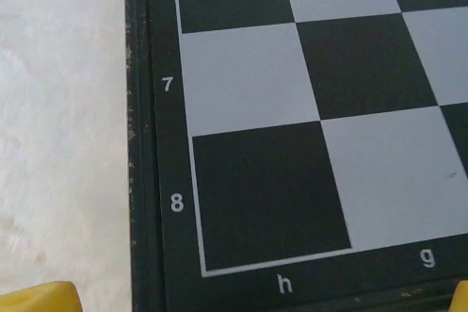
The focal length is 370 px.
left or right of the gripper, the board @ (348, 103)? right
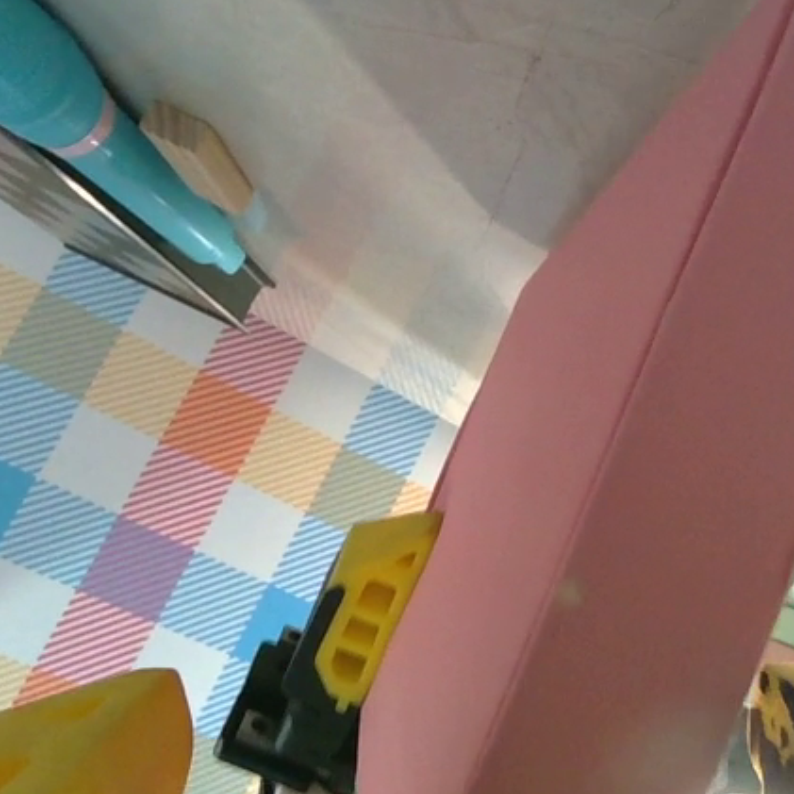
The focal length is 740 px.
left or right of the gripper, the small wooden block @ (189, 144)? left
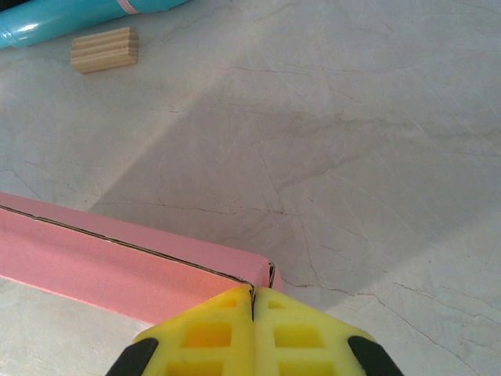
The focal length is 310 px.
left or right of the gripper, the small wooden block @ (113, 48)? left
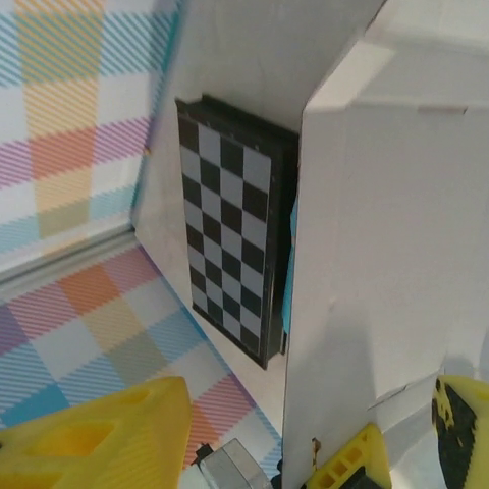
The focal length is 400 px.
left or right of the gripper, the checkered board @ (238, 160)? left
